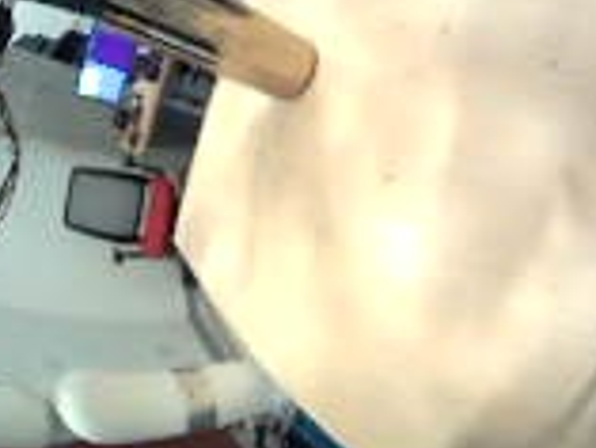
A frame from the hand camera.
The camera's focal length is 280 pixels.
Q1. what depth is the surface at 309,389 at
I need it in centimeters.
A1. 34.7 centimeters

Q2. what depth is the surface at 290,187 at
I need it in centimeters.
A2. 39.2 centimeters

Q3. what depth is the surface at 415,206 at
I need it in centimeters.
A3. 25.5 centimeters

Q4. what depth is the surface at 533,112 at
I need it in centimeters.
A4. 17.0 centimeters

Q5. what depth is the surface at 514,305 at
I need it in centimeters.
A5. 18.8 centimeters

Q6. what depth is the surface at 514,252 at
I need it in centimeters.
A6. 19.0 centimeters

